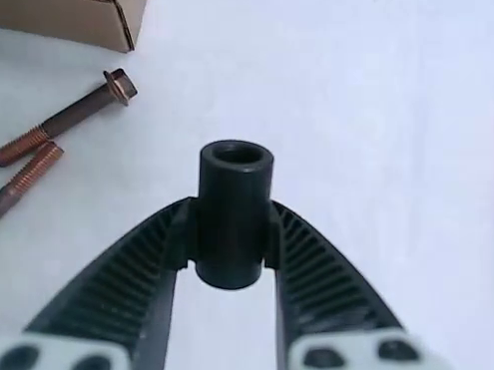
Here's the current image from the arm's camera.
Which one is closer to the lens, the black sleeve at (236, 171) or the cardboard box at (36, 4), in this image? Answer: the black sleeve
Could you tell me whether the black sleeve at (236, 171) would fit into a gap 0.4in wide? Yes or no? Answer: no
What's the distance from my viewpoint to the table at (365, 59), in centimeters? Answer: 24.8cm
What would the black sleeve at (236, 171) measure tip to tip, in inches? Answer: 1.7in
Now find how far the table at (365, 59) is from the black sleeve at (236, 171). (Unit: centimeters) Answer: 16.0cm
